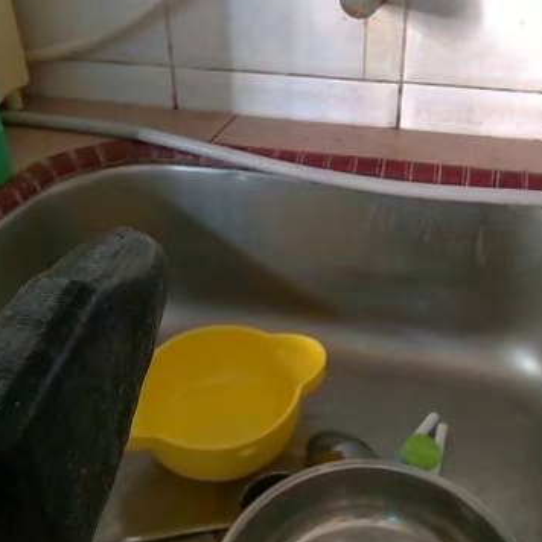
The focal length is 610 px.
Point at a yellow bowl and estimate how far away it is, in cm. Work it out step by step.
Pixel: (223, 393)
Edge pixels: (206, 480), (247, 327)
Apparent size = sqrt((247 - 206)^2 + (480 - 327)^2) = 158 px
Physical size ≈ 10.5 cm
Depth = focal length * physical size / apparent size = 610 * 10.5 / 158 = 40.5 cm
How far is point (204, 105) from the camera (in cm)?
52.2
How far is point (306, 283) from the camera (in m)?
0.473
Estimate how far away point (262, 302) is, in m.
0.483
